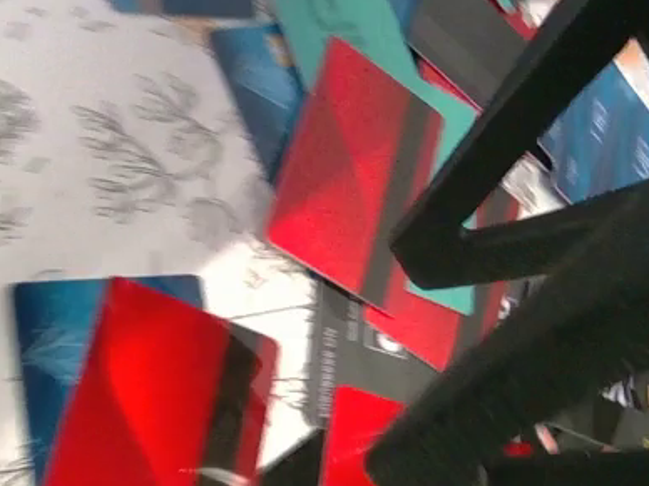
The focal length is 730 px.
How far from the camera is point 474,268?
161mm

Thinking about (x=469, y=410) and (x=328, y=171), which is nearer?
(x=469, y=410)

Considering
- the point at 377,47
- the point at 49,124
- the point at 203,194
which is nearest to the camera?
the point at 49,124

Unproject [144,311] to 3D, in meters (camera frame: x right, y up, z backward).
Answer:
(-0.047, -0.018, -0.186)

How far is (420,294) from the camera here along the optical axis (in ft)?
0.802

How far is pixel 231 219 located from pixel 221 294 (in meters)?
0.024

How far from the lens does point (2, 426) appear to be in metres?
0.154

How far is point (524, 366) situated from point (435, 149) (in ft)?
0.628

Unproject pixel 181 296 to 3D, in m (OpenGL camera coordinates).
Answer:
(-0.039, -0.015, -0.194)

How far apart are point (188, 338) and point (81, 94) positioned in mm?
74

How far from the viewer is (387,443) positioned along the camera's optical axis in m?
0.107

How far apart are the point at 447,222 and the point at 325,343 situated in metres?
0.073

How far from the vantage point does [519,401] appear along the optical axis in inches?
3.61

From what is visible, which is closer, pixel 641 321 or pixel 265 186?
pixel 641 321

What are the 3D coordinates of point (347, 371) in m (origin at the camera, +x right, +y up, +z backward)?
(0.006, -0.039, -0.219)

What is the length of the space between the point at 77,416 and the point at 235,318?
0.175ft

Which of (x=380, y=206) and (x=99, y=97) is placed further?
(x=380, y=206)

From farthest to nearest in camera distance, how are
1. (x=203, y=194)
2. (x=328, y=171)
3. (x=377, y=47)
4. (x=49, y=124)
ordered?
(x=377, y=47) → (x=328, y=171) → (x=203, y=194) → (x=49, y=124)

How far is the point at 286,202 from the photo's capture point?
0.736 ft

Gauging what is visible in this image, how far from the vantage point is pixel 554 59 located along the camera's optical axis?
0.466ft

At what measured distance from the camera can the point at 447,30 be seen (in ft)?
0.987

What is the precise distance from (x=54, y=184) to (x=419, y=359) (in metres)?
0.126

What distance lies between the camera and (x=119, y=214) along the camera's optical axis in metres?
0.191
